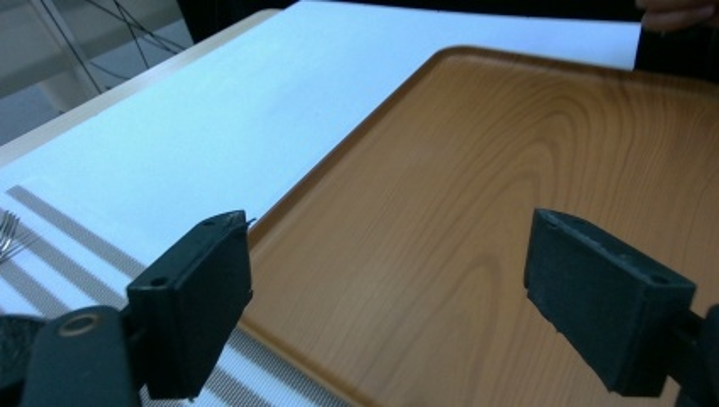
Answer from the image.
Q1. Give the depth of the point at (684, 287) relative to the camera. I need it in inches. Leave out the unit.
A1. 2.5

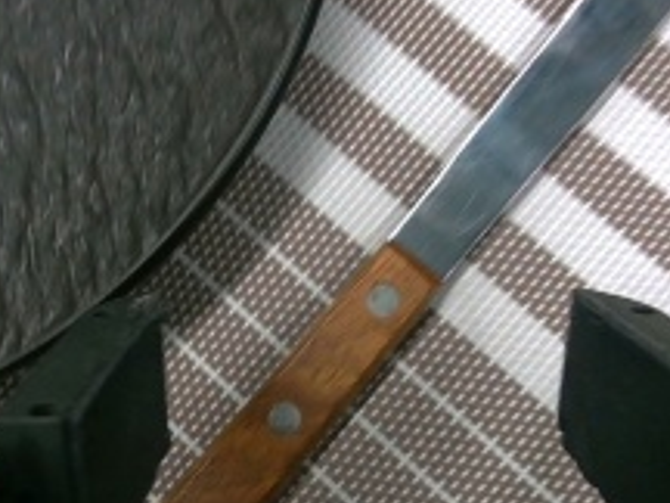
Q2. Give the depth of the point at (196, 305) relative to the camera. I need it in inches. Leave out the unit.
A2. 5.3

